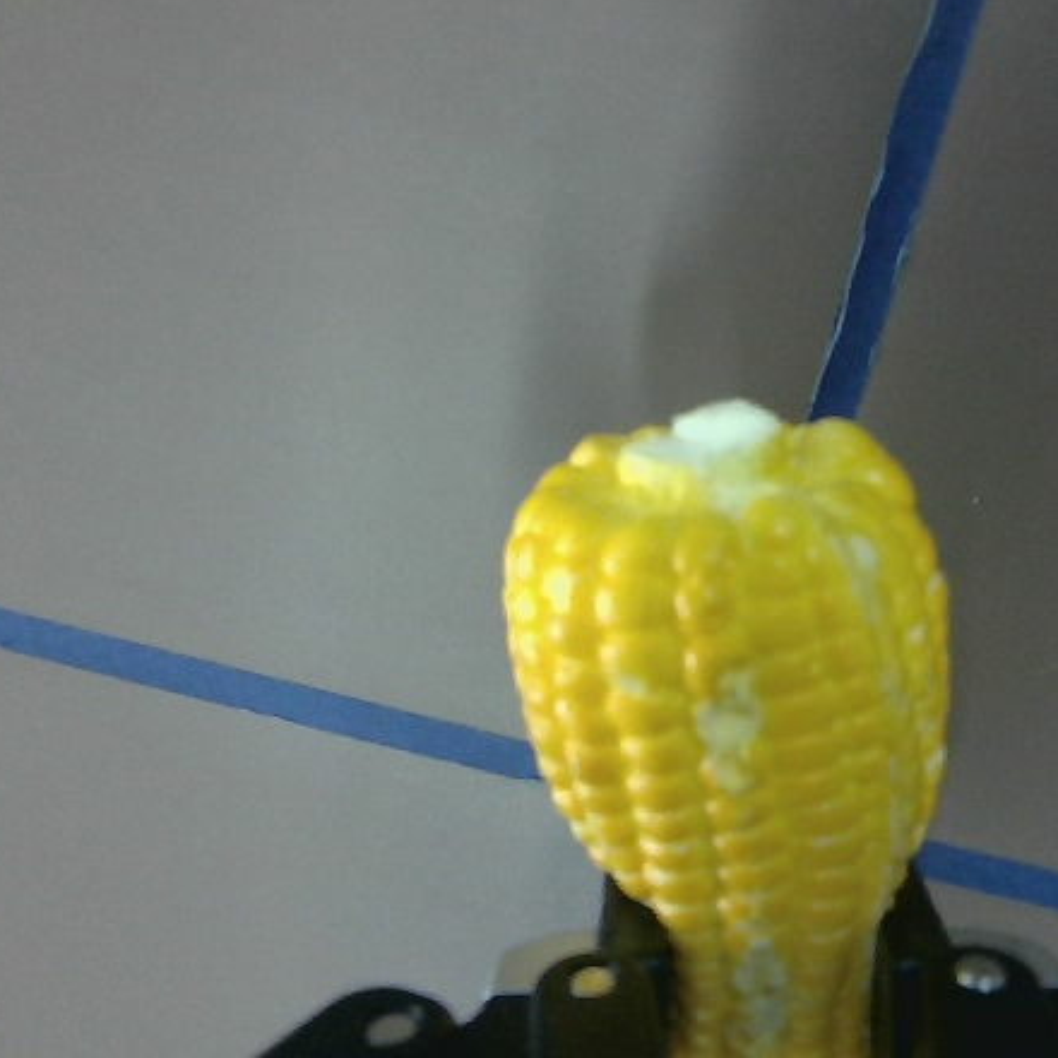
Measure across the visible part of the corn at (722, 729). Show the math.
Physical span ≈ 4.9 cm
Endpoints: (530, 729), (943, 729)
Apparent span = 943 - 530 = 413 px
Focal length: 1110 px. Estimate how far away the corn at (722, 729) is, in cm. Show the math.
Distance = focal length * physical span / apparent span = 1110 * 4.9 / 413 = 13.2 cm
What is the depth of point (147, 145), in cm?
22.9
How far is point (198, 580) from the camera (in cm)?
25.2
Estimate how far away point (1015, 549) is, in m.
0.238
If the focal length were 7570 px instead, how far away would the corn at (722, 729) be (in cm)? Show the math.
Distance = focal length * physical span / apparent span = 7570 * 4.9 / 413 = 89.8 cm
